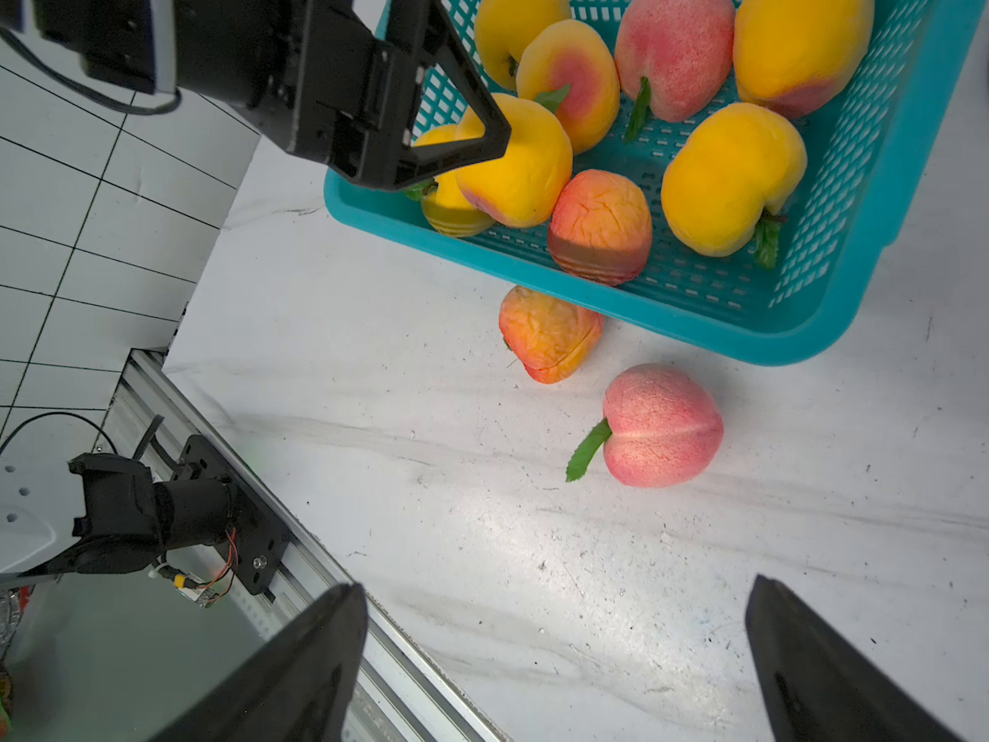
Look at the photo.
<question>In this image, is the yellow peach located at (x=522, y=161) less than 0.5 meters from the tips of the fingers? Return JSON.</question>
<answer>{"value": true}</answer>
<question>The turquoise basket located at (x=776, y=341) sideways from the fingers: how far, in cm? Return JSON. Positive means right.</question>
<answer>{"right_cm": 9.8}</answer>
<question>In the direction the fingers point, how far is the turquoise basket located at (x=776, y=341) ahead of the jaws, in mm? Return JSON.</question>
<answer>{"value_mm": 109}</answer>
